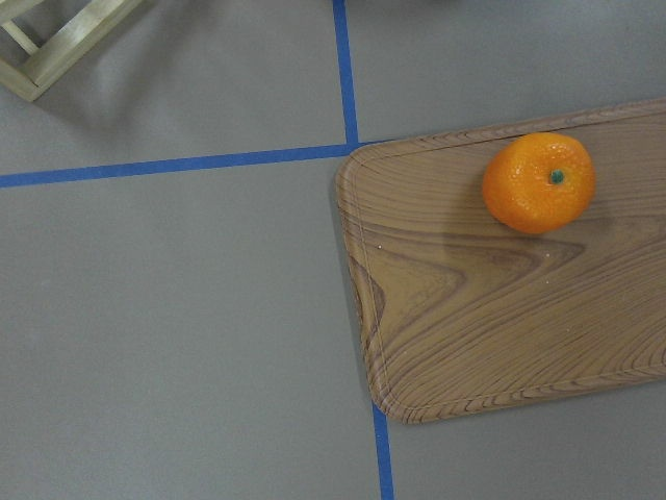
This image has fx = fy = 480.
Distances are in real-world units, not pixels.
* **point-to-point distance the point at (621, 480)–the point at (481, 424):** 0.120 m
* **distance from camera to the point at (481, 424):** 0.381 m
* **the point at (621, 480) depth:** 0.379 m
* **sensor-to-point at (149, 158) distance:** 0.407 m
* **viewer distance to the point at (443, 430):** 0.381 m
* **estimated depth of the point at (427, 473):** 0.380 m
